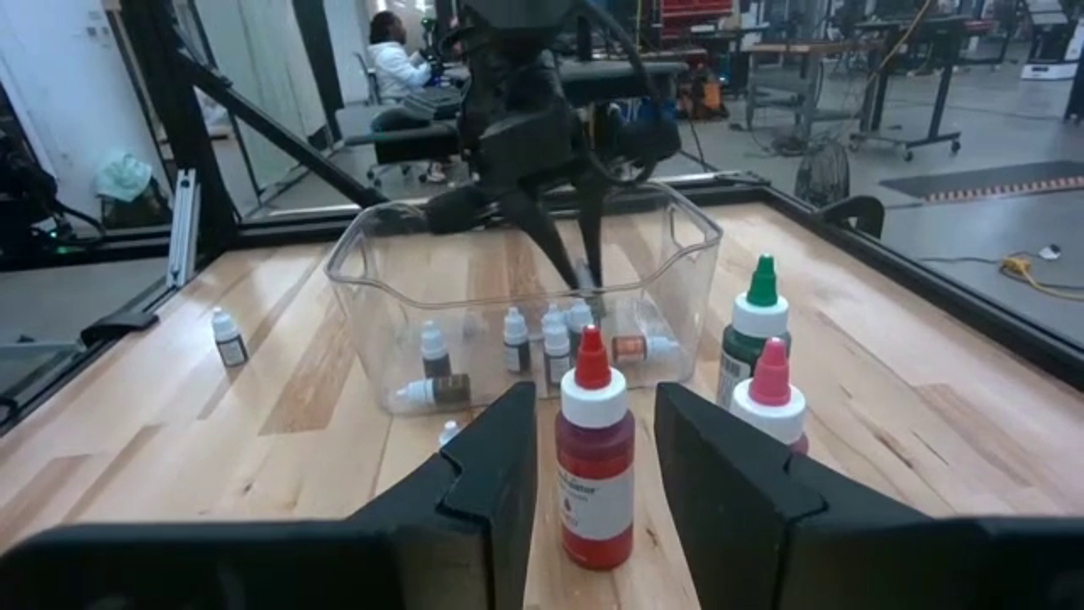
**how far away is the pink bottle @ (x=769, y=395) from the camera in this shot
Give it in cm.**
20.7 cm

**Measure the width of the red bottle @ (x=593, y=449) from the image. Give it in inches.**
1.3 in

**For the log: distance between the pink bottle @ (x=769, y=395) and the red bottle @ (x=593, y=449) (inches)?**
2.8 in

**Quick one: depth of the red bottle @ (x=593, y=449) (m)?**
0.225 m

